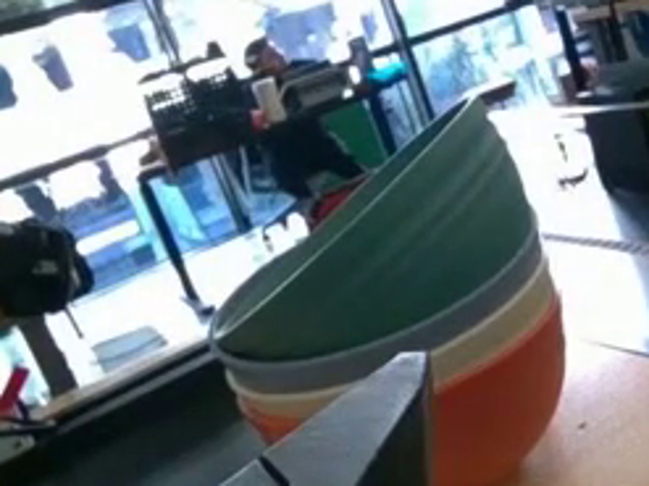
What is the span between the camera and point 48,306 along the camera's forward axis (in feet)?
2.054

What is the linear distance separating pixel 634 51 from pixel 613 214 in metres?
1.145

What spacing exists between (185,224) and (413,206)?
4.673 m

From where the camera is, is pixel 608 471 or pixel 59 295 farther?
pixel 59 295

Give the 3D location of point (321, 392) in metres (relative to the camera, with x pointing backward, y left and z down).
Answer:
(-0.326, 0.000, 0.056)

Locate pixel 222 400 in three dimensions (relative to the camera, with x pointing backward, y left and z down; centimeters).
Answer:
(-74.9, 8.1, 13.2)

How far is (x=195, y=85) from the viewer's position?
15.606 ft

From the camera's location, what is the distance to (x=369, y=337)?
1.040 feet

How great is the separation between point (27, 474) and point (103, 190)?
14.841ft

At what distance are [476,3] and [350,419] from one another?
575.1 centimetres

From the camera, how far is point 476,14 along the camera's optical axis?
5.405 m

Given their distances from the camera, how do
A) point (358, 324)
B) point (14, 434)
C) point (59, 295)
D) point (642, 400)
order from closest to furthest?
point (358, 324), point (642, 400), point (59, 295), point (14, 434)

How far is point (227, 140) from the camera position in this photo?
15.640ft

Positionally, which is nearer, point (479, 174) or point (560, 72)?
point (479, 174)

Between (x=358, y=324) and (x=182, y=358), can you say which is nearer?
(x=358, y=324)

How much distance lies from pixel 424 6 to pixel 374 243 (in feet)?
17.797

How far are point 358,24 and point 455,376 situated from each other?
5.326 m

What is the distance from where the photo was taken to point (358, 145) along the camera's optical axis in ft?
17.278

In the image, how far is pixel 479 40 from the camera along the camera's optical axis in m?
5.436

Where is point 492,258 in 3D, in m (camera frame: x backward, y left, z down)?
(-0.324, -0.065, 0.006)

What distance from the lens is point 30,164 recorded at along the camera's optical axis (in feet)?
16.703

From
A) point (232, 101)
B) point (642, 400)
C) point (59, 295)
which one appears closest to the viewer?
point (642, 400)

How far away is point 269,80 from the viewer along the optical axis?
484.3 centimetres
